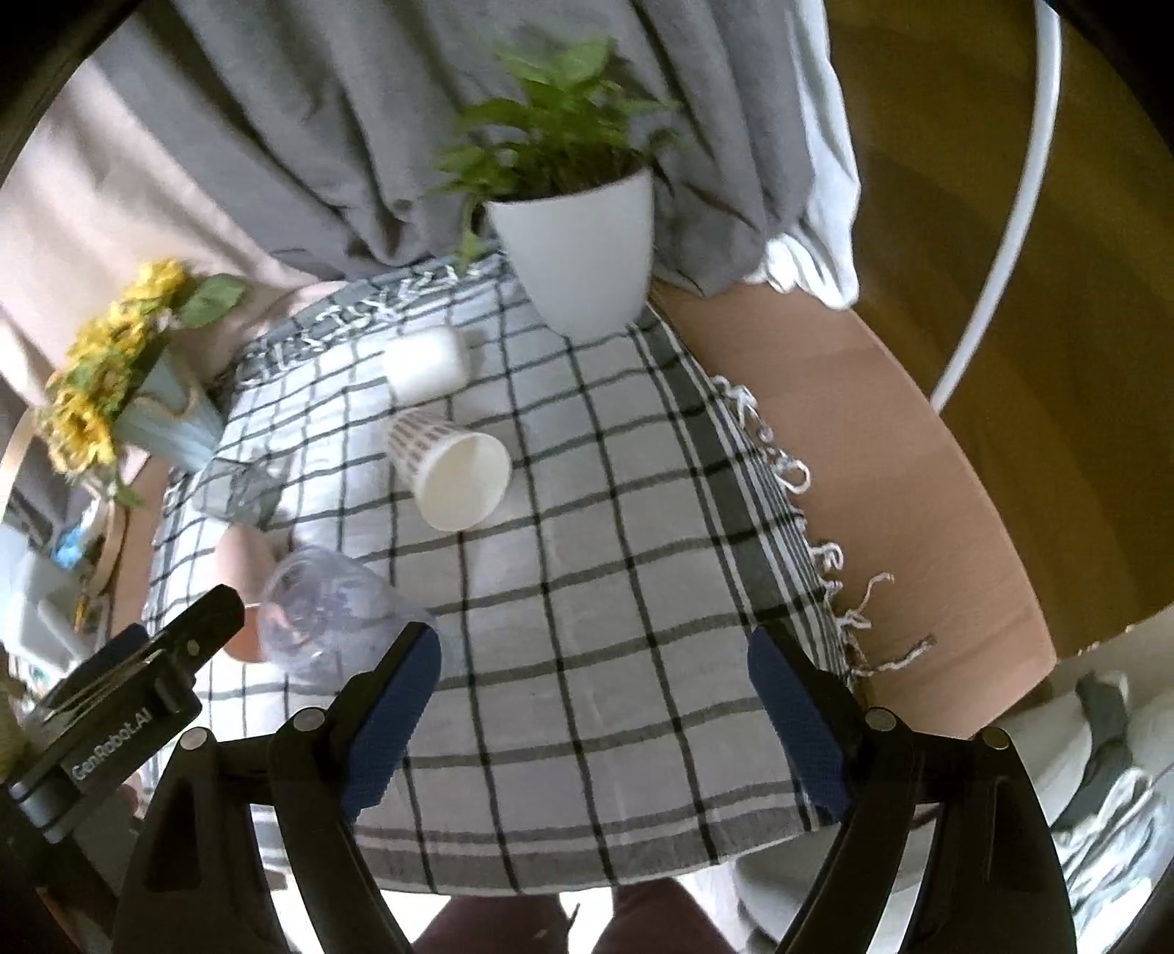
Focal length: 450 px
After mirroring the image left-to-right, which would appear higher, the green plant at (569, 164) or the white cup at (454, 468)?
the green plant
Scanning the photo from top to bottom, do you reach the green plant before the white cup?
yes
